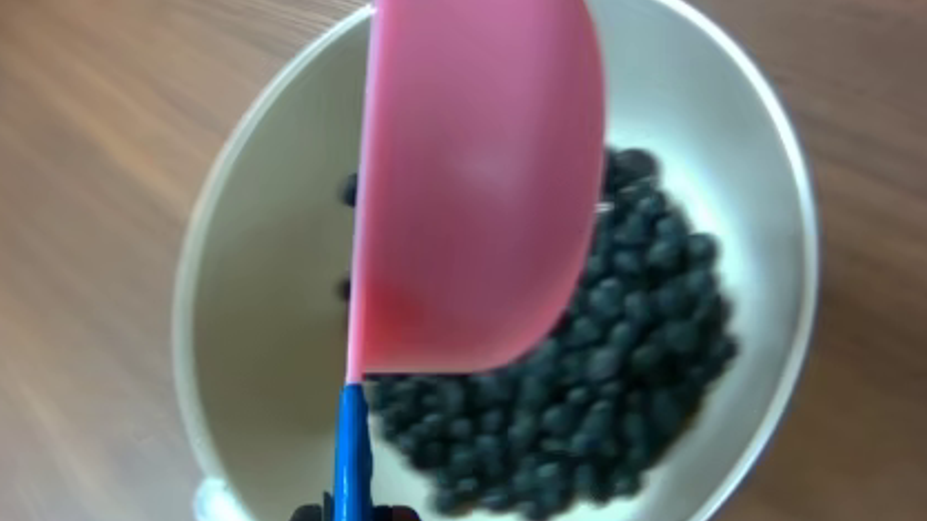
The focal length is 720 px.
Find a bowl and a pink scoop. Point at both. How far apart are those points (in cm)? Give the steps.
Bowl: pixel (693, 105), depth ≈ 17.8 cm
Pink scoop: pixel (482, 134), depth ≈ 9.9 cm
Gap in the image plane ≈ 7.0 cm
Depth gap = 17.8 - 9.9 = 7.9 cm
Distance = sqrt(gap in the image plane^2 + depth gap^2) = sqrt(7.0^2 + 7.9^2) = 10.6 cm
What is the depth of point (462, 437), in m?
0.217
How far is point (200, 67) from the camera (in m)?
0.411
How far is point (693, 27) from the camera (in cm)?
15.9
